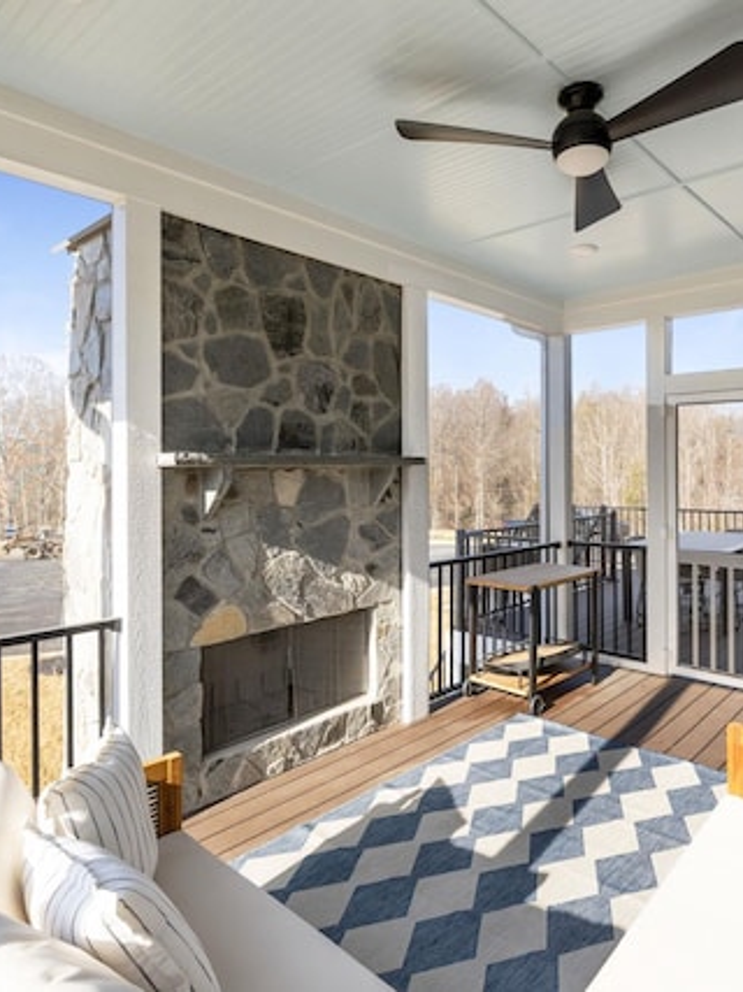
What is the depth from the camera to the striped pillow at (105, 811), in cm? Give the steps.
Edge pixels: (119, 728), (119, 859)
Physical size across the line of sight ≈ 30.1 cm
Size in pixels = 859 - 728 = 131 px
Focal length ≈ 660 px
Distance from the camera = focal length × physical size / size in pixels = 660 × 30.1 / 131 = 151.6 cm
